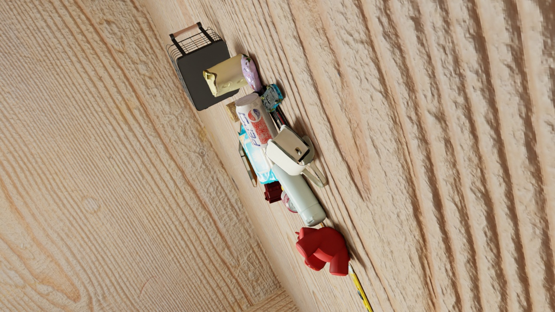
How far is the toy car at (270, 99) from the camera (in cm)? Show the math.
Opposite edges: (266, 87), (277, 106)
Actual span: about 5.5 cm
Span in the image = sqrt((277 - 266)^2 + (106 - 87)^2) = 22 px
Focal length: about 400 px
Depth = focal length * actual span / span in the image = 400 * 5.5 / 22 = 100.0 cm
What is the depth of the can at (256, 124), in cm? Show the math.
Opposite edges: (240, 97), (266, 146)
Actual span: about 14.8 cm
Span in the image = sqrt((266 - 240)^2 + (146 - 97)^2) = 55 px
Depth = focal length * actual span / span in the image = 400 * 14.8 / 55 = 107.6 cm
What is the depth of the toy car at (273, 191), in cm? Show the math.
Opposite edges: (273, 181), (273, 202)
Actual span: about 7.8 cm
Span in the image = 202 - 181 = 21 px
Depth = focal length * actual span / span in the image = 400 * 7.8 / 21 = 148.6 cm
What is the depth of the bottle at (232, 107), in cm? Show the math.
Opposite edges: (225, 108), (262, 90)
Actual span: about 11.2 cm
Span in the image = sqrt((262 - 225)^2 + (108 - 90)^2) = 41 px
Depth = focal length * actual span / span in the image = 400 * 11.2 / 41 = 109.3 cm
